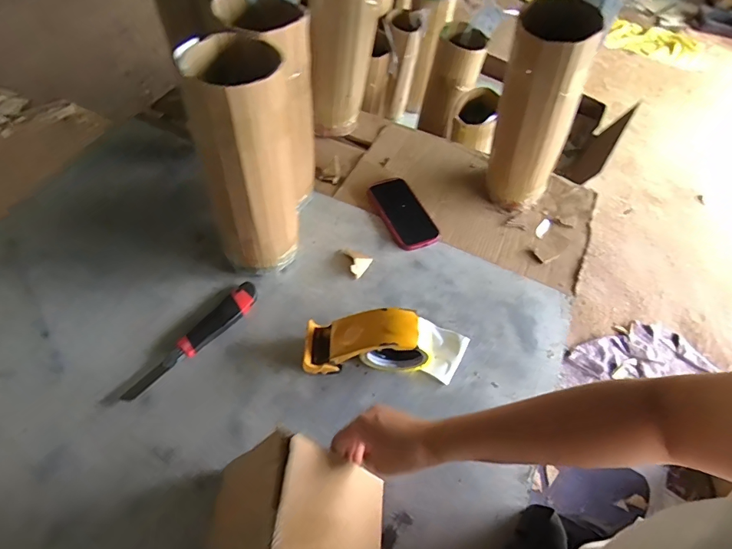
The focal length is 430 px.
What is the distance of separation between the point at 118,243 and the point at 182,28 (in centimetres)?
36.8

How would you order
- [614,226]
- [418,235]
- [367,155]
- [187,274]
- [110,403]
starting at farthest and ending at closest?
[614,226], [367,155], [418,235], [187,274], [110,403]

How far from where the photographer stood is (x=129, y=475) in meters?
0.52

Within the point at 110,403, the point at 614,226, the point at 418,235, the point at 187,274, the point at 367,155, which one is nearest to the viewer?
the point at 110,403

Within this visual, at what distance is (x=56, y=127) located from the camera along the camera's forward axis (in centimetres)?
181.1

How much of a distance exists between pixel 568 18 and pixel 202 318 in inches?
25.20

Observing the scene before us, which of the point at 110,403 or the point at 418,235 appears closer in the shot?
the point at 110,403

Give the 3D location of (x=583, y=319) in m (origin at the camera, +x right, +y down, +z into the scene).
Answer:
(0.795, 0.164, 1.556)

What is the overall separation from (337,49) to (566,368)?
122.0 cm

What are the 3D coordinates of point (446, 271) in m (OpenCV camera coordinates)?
(0.133, -0.004, 0.699)

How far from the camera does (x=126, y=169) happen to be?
800 millimetres

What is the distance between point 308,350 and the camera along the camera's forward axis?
57.6 centimetres

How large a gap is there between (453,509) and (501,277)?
1.171 feet

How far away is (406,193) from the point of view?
778 millimetres

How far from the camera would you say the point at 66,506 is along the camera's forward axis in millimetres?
494

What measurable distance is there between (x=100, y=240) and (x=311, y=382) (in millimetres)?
459

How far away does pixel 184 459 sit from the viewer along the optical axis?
52.7 centimetres

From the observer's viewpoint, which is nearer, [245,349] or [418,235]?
[245,349]

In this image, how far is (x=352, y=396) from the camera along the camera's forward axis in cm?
58.0

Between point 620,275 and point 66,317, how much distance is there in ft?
5.71

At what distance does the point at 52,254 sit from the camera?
27.93 inches

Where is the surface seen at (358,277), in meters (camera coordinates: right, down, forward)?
(-0.012, 0.006, 0.684)

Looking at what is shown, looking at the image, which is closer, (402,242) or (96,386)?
(96,386)
